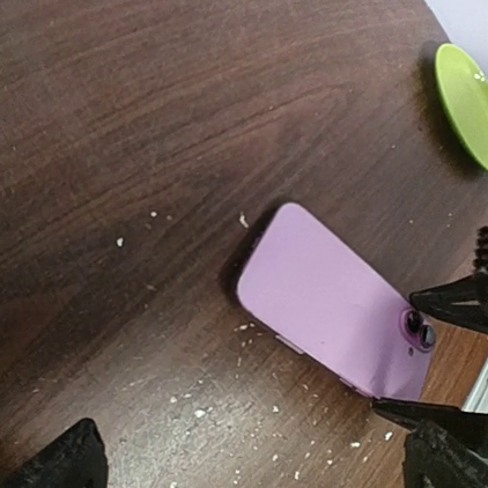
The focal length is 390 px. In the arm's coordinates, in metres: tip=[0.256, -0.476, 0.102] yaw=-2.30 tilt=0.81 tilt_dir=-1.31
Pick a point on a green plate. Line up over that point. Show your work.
Green plate: pixel (471, 105)
Spot straight below the gripper: (157, 395)
Offset right in the image ≈ 0.312 m
Offset up in the image ≈ 0.260 m
Image right, in the arm's axes = (cos(yaw), sin(yaw)) = (cos(-2.30), sin(-2.30)) = (-0.666, -0.746)
Image up, in the arm's axes = (-sin(yaw), cos(yaw)) = (0.746, -0.666)
Move = offset right × image right + offset up × image up = 0.312 × (-0.666, -0.746) + 0.260 × (0.746, -0.666) = (-0.014, -0.406) m
Goal = tip + move = (0.256, -0.476) + (-0.014, -0.406) = (0.242, -0.882) m
Length of the move = √((-0.014)² + (-0.406)²) = 0.406 m
Lined up before the move (within 0.02 m)? 0.406 ≥ 0.02, so no
